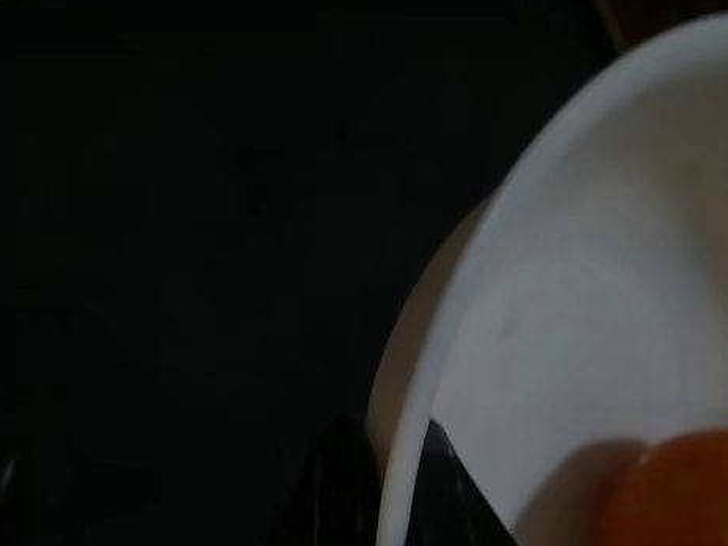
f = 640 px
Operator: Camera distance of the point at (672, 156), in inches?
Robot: Roughly 4.9 in from the viewpoint.
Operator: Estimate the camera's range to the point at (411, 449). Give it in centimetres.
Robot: Maybe 7.5 cm.
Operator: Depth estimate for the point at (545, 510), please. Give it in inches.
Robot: I'd say 5.2 in.
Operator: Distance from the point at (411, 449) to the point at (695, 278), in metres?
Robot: Somewhere around 0.104 m.
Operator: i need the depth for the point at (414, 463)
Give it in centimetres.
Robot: Close to 7.6 cm.
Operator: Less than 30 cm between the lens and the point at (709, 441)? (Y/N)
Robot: Y
